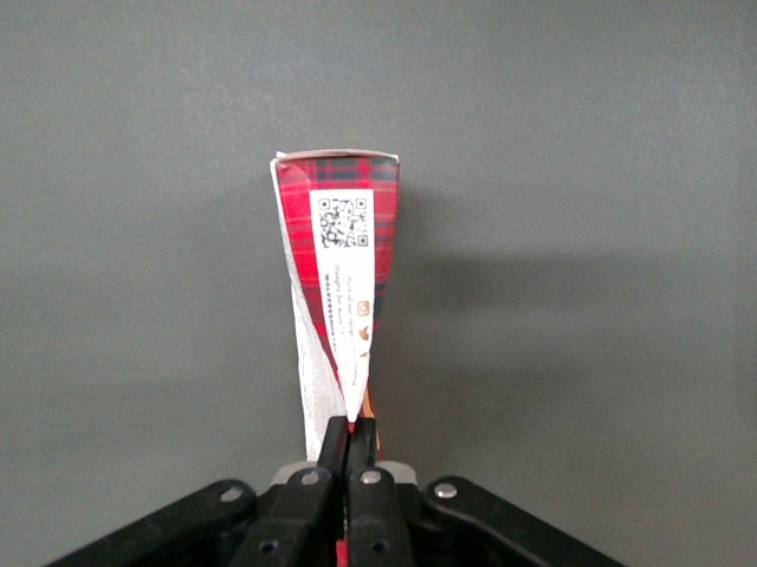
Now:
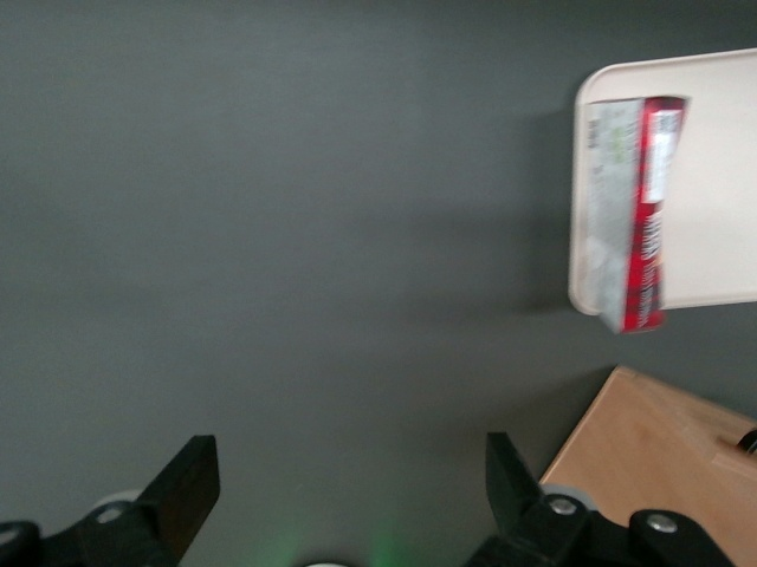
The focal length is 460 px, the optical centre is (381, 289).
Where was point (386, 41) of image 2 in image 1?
out of view
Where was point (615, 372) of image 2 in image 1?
out of view
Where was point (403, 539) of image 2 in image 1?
out of view
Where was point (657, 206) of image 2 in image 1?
out of view
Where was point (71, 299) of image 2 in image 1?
out of view
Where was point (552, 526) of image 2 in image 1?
on the gripper
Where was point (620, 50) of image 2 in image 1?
out of view
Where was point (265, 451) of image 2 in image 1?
out of view
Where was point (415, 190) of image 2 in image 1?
[482, 244]
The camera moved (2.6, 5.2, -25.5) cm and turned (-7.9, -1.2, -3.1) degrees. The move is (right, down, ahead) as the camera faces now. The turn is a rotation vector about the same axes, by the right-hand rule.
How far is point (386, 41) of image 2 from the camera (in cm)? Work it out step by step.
Same point in image 1: out of view, so can't triangulate
Estimated depth ≈ 44.8 cm
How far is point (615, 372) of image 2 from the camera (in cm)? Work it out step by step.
Same point in image 1: out of view, so can't triangulate
Estimated depth ≈ 56.3 cm
